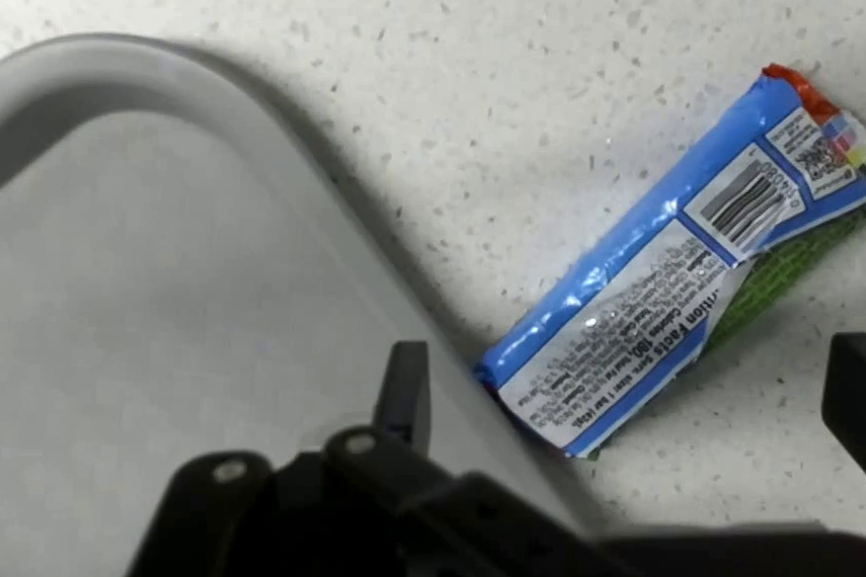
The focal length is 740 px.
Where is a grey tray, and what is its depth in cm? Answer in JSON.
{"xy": [124, 305], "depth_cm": 22.3}
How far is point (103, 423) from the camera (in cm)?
23.8
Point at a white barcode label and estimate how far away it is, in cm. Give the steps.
Pixel: (750, 198)
Edge pixels: (715, 237), (782, 170)
Size in the image = √((782 − 715)² + (237 − 170)²) = 95 px
True size ≈ 2.3 cm
Distance from the camera = focal length × true size ÷ size in the image = 740 × 2.3 ÷ 95 = 17.9 cm
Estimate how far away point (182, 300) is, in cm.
22.2
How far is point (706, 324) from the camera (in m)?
0.20
